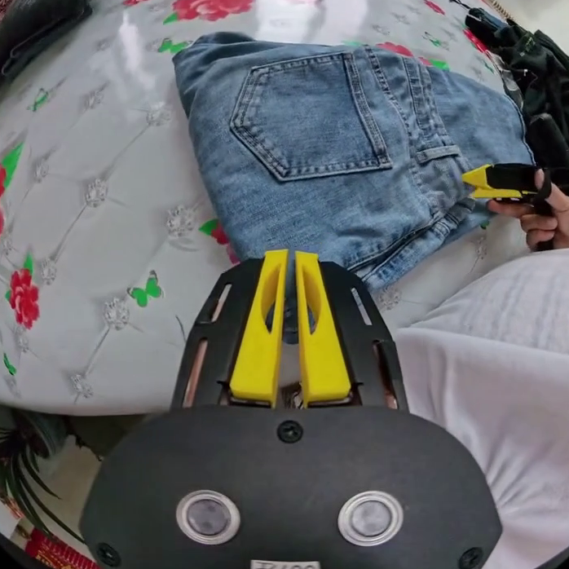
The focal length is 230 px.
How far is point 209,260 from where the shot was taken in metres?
0.20

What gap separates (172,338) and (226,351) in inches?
5.87

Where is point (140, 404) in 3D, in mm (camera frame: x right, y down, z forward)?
(-150, 130, 197)

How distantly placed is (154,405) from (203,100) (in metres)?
0.29

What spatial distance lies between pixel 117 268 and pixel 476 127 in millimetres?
494

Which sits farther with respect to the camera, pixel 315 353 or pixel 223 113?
pixel 223 113

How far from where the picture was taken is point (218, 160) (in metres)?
0.15

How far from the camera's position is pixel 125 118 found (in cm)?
17.0

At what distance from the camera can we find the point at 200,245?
197mm

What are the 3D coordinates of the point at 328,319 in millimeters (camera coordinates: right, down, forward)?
(17, 13, 85)

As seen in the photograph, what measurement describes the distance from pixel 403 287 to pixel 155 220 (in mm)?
258

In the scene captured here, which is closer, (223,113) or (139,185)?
(223,113)

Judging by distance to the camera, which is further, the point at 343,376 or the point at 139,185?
the point at 139,185

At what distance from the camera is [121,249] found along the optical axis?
0.606ft

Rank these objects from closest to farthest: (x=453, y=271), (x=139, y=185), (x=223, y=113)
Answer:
1. (x=223, y=113)
2. (x=139, y=185)
3. (x=453, y=271)

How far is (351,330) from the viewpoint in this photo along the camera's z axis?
8.1cm

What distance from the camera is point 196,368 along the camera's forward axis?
2.76 inches

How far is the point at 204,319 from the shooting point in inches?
3.30

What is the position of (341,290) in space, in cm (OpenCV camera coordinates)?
(2.5, 0.3, 9.7)

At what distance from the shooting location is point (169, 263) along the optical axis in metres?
0.19

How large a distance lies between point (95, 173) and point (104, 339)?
0.553 feet

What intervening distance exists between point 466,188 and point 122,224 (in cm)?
35.7

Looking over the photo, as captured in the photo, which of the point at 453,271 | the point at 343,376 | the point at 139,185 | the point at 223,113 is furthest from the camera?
the point at 453,271
